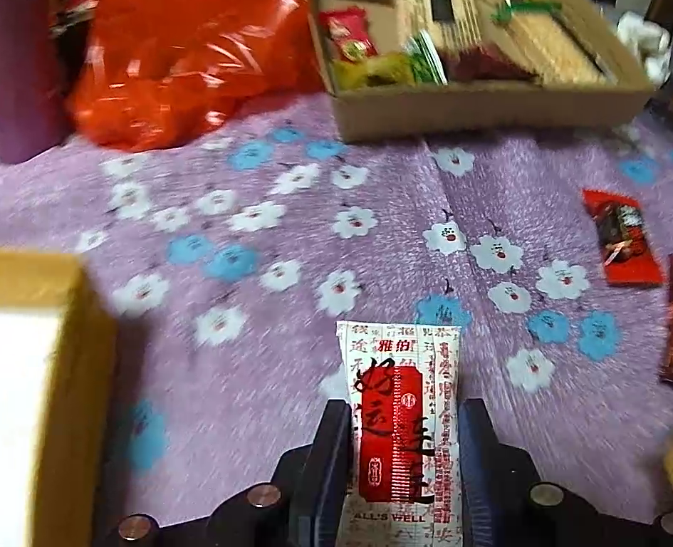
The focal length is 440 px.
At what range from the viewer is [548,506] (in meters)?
0.066

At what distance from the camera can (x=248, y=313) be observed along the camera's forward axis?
176mm

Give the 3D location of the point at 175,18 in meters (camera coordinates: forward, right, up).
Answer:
(0.216, -0.100, 0.149)

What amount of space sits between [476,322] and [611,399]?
0.068m

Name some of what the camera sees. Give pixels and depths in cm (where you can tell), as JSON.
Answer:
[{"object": "purple flask", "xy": [8, 1]}, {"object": "white snack packet", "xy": [399, 437], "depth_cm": 11.0}, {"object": "cardboard tray", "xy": [483, 113], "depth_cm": 22.1}]

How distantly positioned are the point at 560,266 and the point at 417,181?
8.4 cm

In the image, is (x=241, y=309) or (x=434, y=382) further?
(x=241, y=309)

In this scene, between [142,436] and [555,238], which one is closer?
[142,436]

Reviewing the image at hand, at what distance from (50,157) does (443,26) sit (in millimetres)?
269

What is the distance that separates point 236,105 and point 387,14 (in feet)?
0.410

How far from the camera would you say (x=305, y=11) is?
235mm

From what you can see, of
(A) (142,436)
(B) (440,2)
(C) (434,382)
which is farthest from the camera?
(B) (440,2)

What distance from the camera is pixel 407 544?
0.095 meters

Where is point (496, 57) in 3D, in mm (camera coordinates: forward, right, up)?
(197, 79, 114)

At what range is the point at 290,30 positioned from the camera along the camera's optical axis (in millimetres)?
238

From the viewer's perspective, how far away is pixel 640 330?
170mm

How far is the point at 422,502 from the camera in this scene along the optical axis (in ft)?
0.325

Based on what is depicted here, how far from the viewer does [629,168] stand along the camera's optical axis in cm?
23.8
